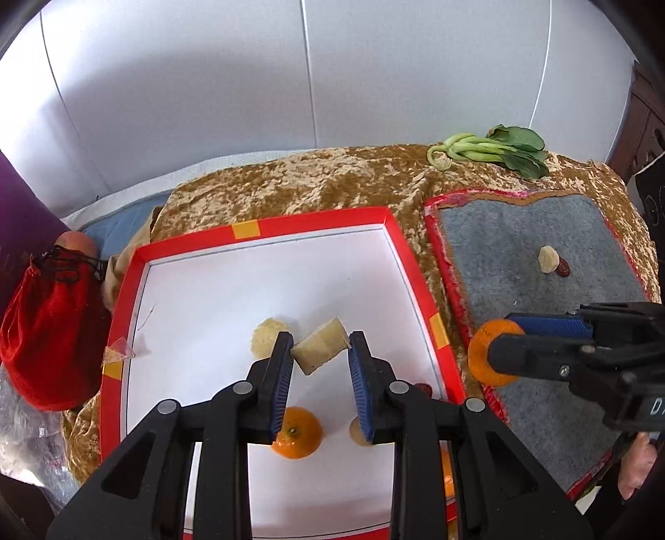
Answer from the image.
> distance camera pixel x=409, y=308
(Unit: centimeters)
19.7 cm
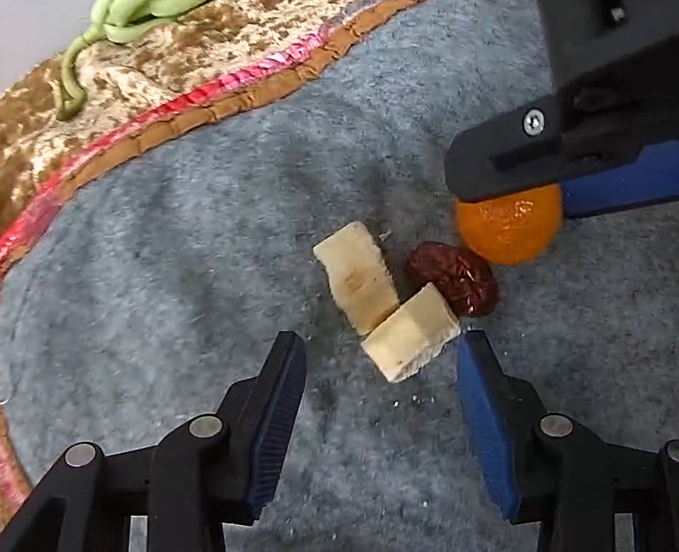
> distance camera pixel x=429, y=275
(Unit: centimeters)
12.7 cm
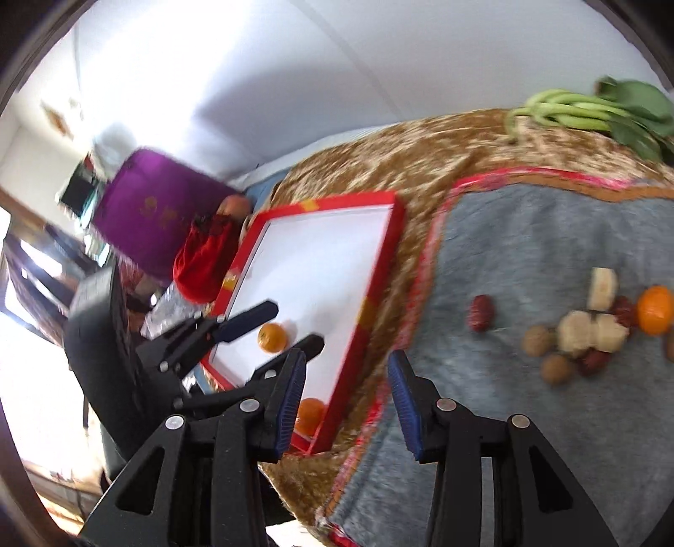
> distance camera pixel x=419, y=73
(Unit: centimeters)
23.2 cm
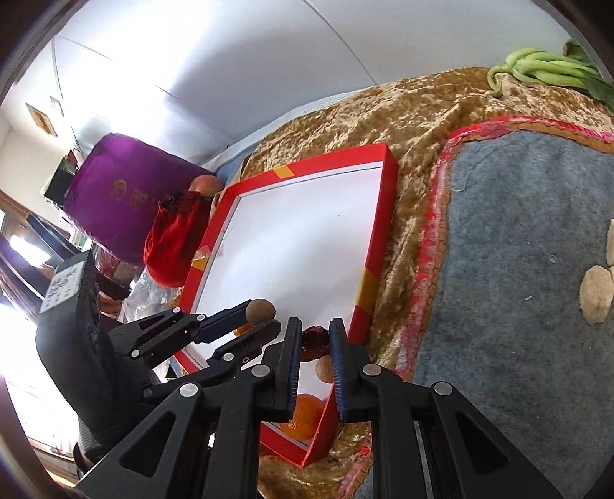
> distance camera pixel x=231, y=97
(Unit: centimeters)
36.6 cm
